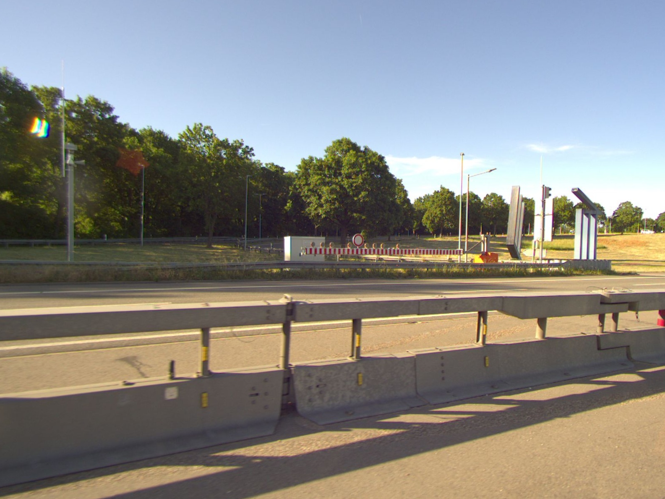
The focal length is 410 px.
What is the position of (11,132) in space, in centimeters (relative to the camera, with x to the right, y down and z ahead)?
(-2699, -942, 3593)

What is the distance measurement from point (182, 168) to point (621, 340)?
157 ft

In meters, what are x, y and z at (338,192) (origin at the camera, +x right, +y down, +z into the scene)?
(0.76, -6.24, 47.33)

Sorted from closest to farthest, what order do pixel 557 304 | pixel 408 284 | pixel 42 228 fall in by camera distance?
pixel 557 304, pixel 408 284, pixel 42 228

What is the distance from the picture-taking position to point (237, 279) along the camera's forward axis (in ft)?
49.1

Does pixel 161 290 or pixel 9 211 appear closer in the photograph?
pixel 161 290

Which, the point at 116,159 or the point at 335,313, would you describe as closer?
the point at 335,313

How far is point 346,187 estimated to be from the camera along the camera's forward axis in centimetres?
4676

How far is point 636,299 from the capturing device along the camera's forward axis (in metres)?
5.54

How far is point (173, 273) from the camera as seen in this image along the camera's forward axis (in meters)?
15.0

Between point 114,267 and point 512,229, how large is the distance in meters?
65.2

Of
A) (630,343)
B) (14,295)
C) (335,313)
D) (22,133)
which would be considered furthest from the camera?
(22,133)

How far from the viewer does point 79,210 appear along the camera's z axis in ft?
184

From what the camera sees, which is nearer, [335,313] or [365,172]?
[335,313]

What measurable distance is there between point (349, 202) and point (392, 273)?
27977 mm

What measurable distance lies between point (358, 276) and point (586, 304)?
1275 centimetres

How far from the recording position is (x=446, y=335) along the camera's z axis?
5.94m

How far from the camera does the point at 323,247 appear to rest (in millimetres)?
19160

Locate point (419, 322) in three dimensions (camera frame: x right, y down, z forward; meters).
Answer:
(1.41, 1.13, 6.61)

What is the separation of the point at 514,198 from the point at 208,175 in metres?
49.6

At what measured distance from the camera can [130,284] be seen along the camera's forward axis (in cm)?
1238

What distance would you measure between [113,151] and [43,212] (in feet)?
33.0

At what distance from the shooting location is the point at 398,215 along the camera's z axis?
50660 millimetres
